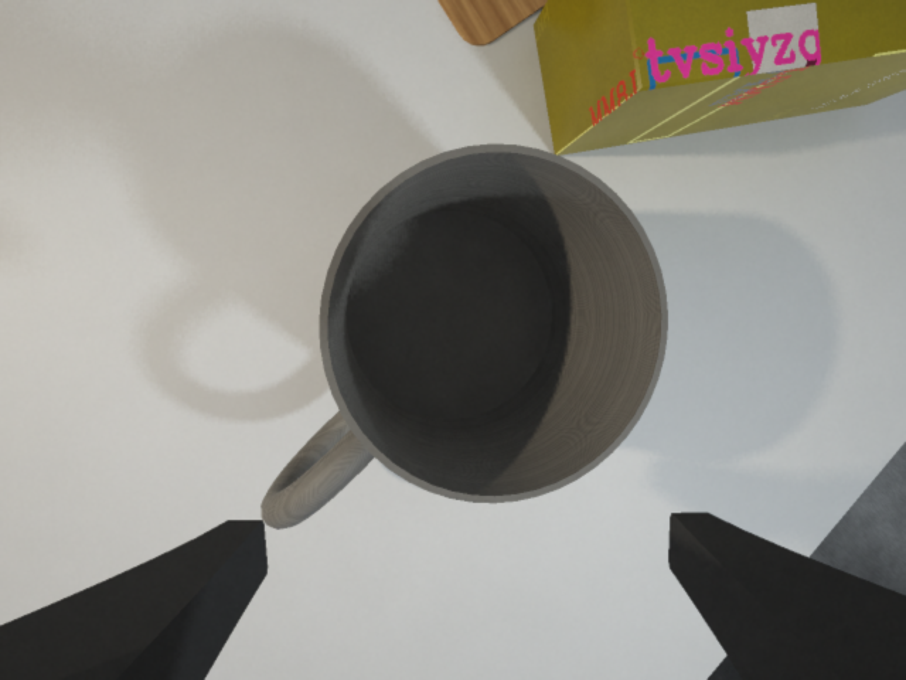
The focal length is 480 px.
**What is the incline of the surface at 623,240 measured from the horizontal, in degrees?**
90 degrees

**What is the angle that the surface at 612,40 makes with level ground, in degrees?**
90 degrees

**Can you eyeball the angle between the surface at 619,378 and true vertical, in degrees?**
0 degrees

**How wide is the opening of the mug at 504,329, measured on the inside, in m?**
0.082 meters

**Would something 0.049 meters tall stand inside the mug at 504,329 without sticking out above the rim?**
yes

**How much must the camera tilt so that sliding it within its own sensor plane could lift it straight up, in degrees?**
79 degrees

